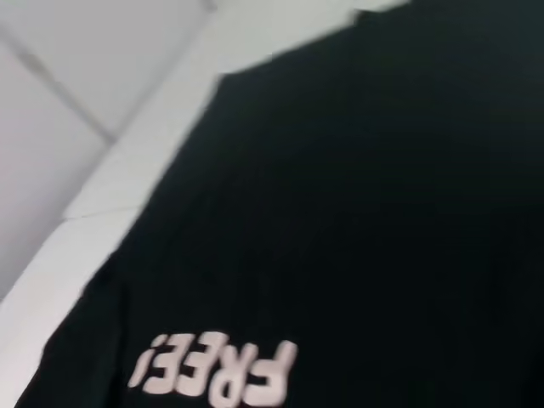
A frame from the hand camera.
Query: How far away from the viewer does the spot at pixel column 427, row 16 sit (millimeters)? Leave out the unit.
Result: 573
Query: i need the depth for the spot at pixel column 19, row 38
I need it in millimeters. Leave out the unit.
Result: 851
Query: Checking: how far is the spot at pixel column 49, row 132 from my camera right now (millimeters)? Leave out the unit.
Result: 890
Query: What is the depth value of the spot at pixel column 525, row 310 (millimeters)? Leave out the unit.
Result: 282
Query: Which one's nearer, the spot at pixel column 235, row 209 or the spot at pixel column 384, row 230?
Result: spot at pixel column 384, row 230
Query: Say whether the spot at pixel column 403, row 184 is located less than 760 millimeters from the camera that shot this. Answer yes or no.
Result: Yes.
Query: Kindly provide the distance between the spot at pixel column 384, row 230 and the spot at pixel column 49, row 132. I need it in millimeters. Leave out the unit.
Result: 703
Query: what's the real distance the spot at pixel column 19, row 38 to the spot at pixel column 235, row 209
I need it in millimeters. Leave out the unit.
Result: 558
